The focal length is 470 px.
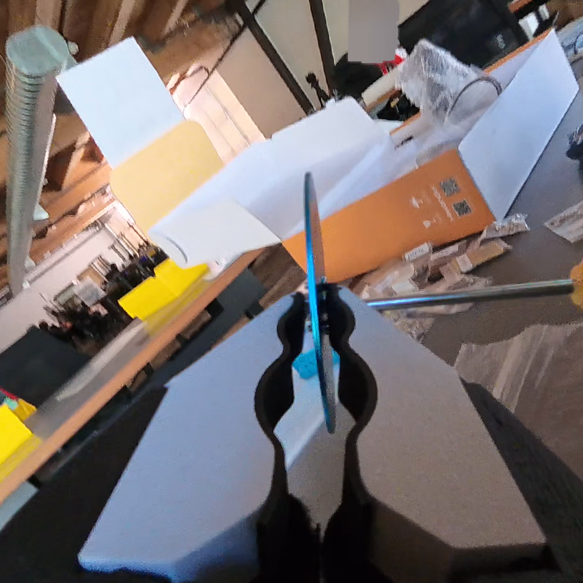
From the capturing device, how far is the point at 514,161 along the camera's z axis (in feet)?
1.62

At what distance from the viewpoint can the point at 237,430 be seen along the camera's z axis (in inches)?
3.27

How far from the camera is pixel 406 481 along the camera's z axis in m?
0.07

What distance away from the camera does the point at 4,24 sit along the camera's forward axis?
5301 millimetres

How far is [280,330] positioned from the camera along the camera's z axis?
11.3cm

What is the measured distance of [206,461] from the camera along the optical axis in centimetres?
7.7

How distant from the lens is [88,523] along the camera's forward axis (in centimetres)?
6.7

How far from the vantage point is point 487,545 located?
0.199 feet

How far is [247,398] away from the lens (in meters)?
0.09
